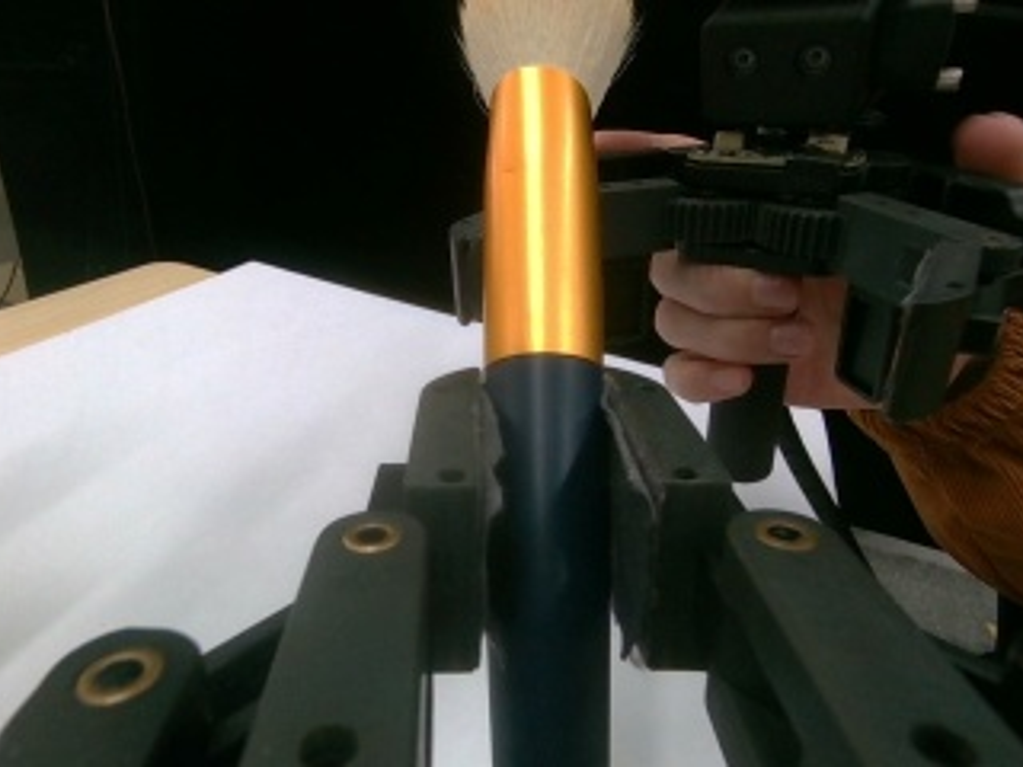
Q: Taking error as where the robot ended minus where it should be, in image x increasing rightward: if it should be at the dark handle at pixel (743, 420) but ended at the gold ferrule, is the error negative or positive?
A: negative
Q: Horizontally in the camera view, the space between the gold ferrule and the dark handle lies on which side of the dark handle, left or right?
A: left
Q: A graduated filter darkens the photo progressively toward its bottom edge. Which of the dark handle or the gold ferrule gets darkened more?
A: the dark handle
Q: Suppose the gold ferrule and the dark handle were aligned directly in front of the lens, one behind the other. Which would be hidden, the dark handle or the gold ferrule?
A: the dark handle
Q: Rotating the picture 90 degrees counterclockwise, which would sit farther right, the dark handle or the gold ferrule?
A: the dark handle
